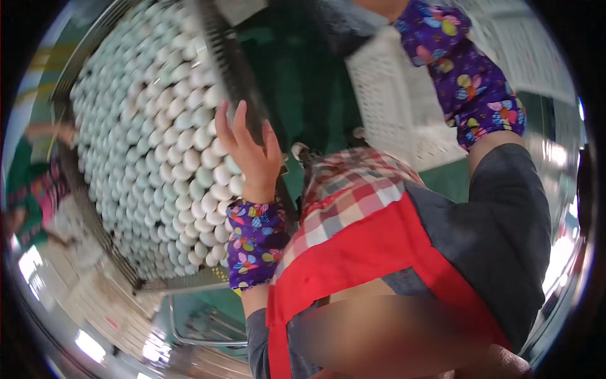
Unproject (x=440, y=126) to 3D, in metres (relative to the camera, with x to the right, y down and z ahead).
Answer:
(0.489, -0.228, 0.499)

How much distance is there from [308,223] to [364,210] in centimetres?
8.7

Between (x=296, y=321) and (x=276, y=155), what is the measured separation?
0.739 ft

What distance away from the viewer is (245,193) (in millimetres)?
313

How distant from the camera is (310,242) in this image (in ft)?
0.82

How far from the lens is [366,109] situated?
508 millimetres

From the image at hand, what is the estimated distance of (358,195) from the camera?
9.54 inches

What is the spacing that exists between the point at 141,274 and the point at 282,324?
80.7cm

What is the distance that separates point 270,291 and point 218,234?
344 mm

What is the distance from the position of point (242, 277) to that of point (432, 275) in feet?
0.99

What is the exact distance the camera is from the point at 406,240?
0.16 m

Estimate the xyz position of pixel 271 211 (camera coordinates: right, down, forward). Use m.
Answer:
(-0.044, 0.030, 0.323)

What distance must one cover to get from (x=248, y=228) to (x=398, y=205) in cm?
23.0

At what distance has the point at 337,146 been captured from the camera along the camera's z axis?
1170mm

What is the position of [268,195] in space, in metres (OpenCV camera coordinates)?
(-0.048, 0.004, 0.315)

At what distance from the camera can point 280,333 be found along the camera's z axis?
0.20 metres

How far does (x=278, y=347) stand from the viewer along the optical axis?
0.617ft

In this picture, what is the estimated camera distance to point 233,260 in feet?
1.10
